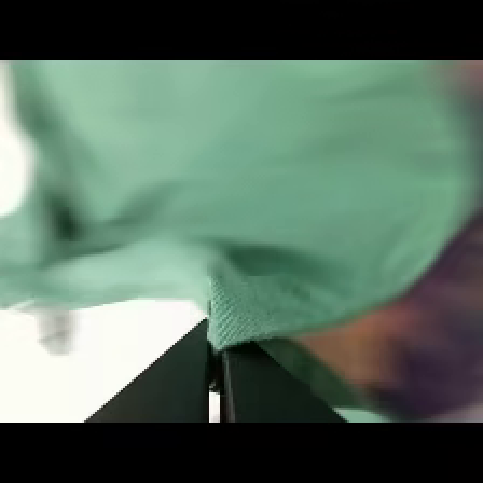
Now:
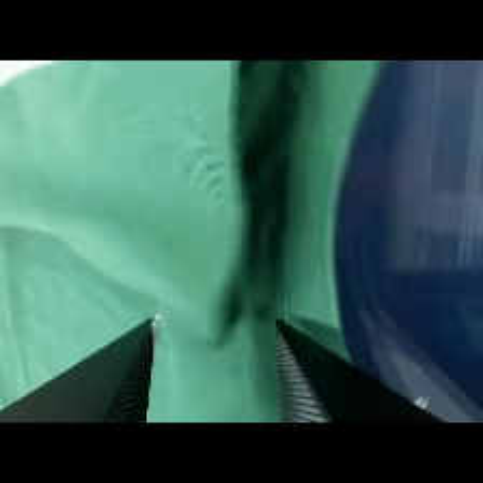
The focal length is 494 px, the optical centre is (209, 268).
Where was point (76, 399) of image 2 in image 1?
on the gripper
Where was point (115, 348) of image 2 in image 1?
on the gripper
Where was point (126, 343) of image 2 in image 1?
on the gripper
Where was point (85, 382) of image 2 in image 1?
on the gripper
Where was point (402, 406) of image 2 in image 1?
on the gripper
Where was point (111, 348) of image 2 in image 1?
on the gripper
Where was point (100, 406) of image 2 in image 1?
on the gripper
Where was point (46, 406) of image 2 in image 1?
on the gripper
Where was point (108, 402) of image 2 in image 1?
on the gripper
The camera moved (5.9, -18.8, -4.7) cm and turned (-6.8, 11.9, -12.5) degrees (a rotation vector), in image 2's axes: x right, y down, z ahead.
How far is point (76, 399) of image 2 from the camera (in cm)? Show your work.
Match in image 1: it moves with the camera, so can't triangulate
Depth by eye ≈ 13.2 cm
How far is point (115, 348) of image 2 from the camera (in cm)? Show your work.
Match in image 1: it moves with the camera, so can't triangulate
Depth by eye ≈ 16.7 cm
